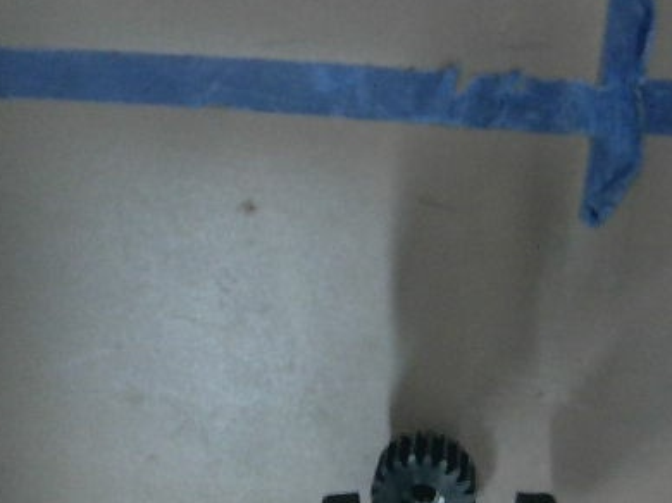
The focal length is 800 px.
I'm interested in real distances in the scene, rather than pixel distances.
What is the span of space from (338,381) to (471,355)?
2.9 centimetres

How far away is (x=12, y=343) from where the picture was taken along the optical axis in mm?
182

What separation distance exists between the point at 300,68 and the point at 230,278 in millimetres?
46

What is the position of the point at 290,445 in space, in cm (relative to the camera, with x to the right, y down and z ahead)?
(-1.0, 4.2, 17.6)

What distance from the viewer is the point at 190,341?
0.174 metres

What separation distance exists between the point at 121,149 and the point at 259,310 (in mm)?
43

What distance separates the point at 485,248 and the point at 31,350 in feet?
0.336

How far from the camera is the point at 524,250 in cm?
15.5

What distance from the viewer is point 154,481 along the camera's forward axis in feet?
0.607

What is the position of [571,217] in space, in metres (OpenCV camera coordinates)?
(0.045, -0.006, 0.152)

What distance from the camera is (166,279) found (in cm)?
17.1

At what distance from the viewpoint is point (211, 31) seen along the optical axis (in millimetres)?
155

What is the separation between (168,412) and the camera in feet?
0.589

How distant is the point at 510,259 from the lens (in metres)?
0.156

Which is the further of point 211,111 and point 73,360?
point 73,360

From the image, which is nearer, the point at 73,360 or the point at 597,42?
the point at 597,42

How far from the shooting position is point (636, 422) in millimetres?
160

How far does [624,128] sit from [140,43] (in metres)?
0.094

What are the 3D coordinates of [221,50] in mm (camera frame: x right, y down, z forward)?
(-22, -39, 156)

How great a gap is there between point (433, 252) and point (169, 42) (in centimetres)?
6.6

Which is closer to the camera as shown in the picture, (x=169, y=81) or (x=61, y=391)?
(x=169, y=81)
